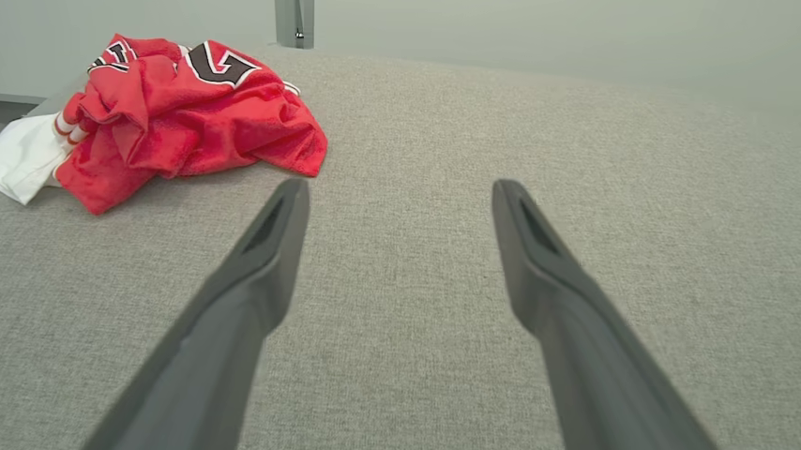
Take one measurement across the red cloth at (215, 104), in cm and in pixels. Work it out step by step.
Physical size ≈ 14.7 cm
Opposite edges: (73, 130), (297, 90)
Apparent size = √((297 − 73)² + (130 − 90)²) = 228 px
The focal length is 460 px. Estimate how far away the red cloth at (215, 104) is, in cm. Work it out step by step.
Depth = focal length × physical size / apparent size = 460 × 14.7 / 228 = 29.7 cm
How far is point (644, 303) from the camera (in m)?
0.246
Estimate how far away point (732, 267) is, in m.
0.269
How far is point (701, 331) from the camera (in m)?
0.237
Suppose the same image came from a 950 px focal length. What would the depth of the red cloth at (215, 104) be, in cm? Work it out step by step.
Depth = focal length × physical size / apparent size = 950 × 14.7 / 228 = 61.2 cm
